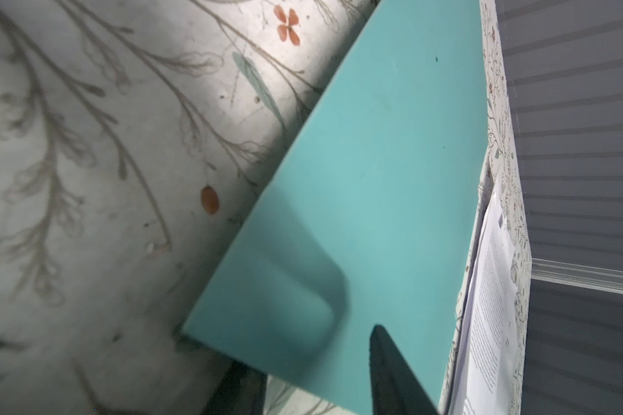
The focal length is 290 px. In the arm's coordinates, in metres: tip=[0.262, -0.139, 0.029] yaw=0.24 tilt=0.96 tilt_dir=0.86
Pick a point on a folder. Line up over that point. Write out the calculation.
Folder: at (385, 147)
Going straight down, the gripper lands at: (279, 329)
Gap right in the image: about 0.058 m
Gap up in the image: about 0.067 m
Image right, in the arm's axes = (cos(yaw), sin(yaw)) = (cos(0.24), sin(0.24)) = (0.971, 0.238)
Image up, in the arm's axes = (-sin(yaw), cos(yaw)) = (-0.238, 0.971)
Move = gap right * image right + gap up * image up = 0.058 * (0.971, 0.238) + 0.067 * (-0.238, 0.971) = (0.040, 0.079) m
Target = tip + move = (0.262, -0.139) + (0.040, 0.079) = (0.302, -0.060) m
Distance to move = sqrt(0.040^2 + 0.079^2) = 0.089 m
Lined up to begin with (within 0.02 m)? 0.089 >= 0.02, so no
